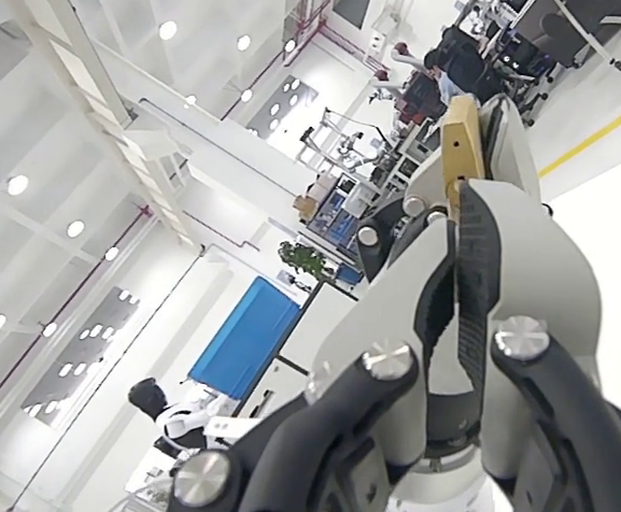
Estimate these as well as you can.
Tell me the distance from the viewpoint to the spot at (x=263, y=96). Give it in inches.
~296.1 inches
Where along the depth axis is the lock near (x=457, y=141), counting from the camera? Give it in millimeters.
~179 millimeters
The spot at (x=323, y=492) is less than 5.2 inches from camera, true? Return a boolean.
True
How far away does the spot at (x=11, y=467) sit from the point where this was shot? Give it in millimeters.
~7415 millimeters
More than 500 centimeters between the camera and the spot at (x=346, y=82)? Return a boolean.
True
